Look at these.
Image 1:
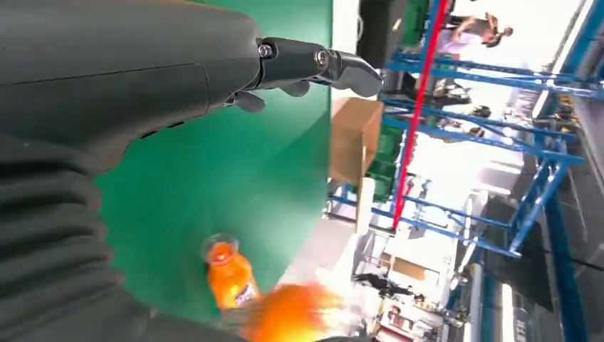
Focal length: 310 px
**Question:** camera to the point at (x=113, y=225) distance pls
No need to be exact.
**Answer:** About 35 centimetres from the camera.

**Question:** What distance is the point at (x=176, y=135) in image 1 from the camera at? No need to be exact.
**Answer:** That's 40 centimetres.

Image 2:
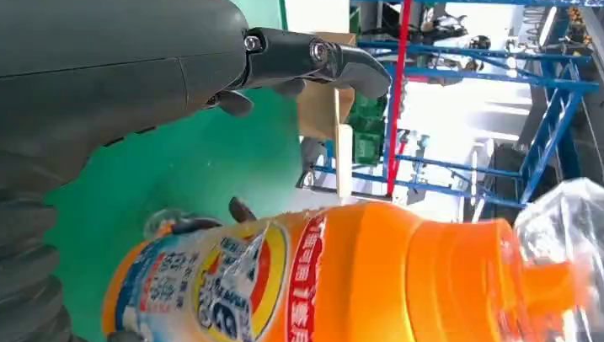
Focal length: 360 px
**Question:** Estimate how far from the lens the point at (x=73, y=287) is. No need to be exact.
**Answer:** 39 centimetres from the camera.

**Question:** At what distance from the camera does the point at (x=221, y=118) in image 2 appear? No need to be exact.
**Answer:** The camera is 62 centimetres from the point at (x=221, y=118) in image 2.

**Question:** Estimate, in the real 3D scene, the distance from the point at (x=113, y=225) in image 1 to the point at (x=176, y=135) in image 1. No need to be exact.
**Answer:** Just about 13 centimetres.

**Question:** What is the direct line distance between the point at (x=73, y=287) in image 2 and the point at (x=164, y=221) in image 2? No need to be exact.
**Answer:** About 14 centimetres apart.

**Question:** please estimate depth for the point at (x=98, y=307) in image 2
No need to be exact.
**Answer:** It's roughly 42 centimetres from the lens.

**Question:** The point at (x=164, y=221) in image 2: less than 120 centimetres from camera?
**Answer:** Yes

